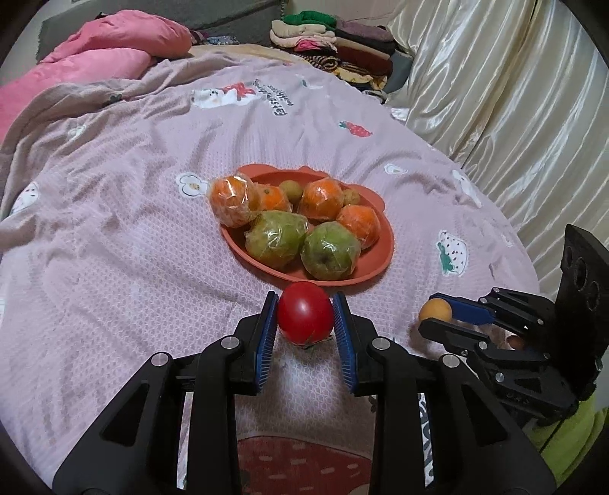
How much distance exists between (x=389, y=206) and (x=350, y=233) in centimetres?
10.7

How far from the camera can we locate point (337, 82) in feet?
2.232

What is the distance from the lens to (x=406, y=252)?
0.713 ft

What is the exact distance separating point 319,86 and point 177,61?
0.550 meters

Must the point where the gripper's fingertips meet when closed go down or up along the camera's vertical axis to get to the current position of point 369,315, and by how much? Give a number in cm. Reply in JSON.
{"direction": "down", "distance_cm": 2.2}

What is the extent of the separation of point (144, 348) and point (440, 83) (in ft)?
5.608

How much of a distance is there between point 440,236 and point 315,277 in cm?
17.7

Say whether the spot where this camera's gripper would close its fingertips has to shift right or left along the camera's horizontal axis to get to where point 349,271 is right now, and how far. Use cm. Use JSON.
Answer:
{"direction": "right", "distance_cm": 3.3}

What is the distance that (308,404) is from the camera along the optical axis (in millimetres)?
123

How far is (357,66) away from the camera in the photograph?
1.340 m

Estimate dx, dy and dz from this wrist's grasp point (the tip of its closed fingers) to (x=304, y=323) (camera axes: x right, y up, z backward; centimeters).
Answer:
(0.0, -0.2, 2.7)

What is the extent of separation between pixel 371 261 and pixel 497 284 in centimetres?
22.5

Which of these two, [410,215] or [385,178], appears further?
[385,178]

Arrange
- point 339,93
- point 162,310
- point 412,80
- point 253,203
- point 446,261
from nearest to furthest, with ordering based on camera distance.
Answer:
point 162,310 < point 253,203 < point 446,261 < point 339,93 < point 412,80

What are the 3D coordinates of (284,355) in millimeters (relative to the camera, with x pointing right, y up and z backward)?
(-13, -73, -141)

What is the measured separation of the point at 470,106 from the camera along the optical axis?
990 millimetres

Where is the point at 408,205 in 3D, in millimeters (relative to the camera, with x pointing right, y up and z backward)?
(131, 48, -271)

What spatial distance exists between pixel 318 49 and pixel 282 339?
1707 millimetres

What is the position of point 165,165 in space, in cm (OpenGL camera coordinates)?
(-14.1, 8.0, -19.9)

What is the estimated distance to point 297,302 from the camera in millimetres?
108

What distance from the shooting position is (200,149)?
0.229 m

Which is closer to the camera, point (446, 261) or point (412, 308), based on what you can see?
point (412, 308)

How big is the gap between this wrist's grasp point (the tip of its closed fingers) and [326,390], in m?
0.063

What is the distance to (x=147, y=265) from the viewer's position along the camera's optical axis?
0.143 metres

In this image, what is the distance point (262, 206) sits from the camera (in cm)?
17.4

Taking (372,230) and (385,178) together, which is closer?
(372,230)

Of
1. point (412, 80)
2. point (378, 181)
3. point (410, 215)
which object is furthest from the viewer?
point (412, 80)
